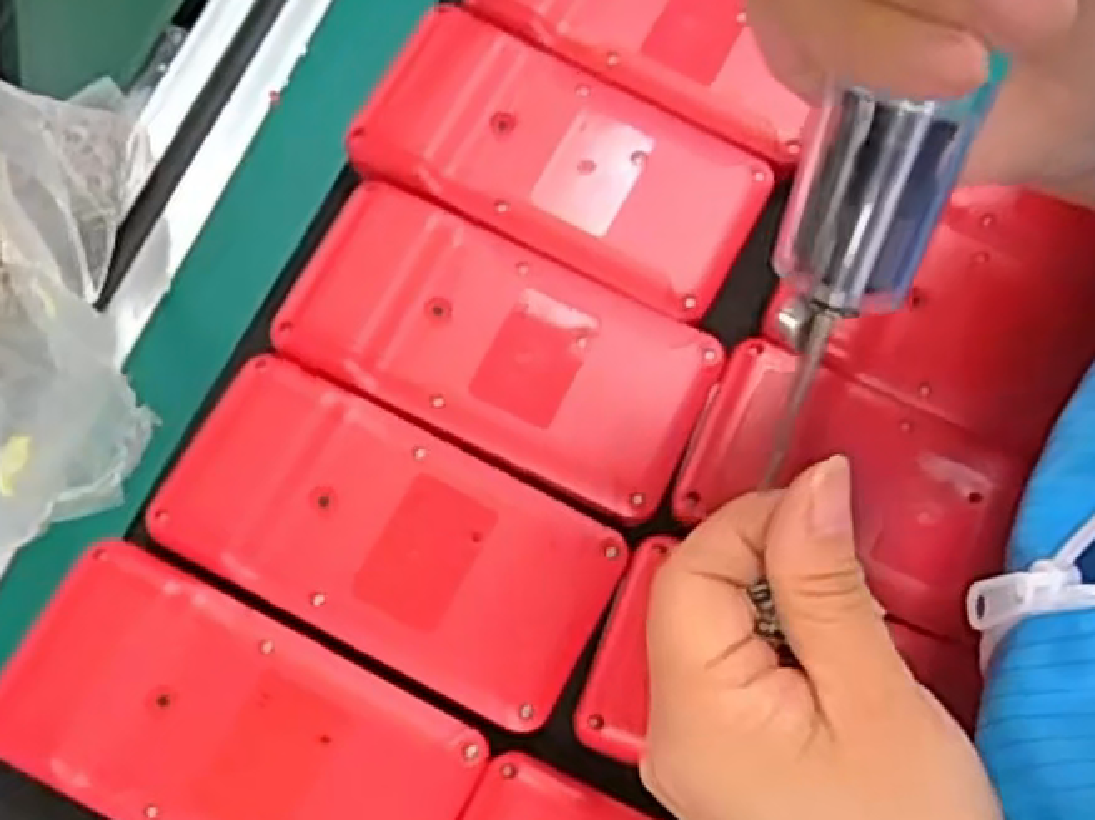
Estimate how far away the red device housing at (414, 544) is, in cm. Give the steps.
Edges: (193, 439), (585, 649)
True span ≈ 12.0 cm
Span in the image = √((585 − 193)² + (649 − 439)²) = 445 px
Focal length ≈ 1220 px
Distance = focal length × true span / span in the image = 1220 × 12.0 / 445 = 32.9 cm
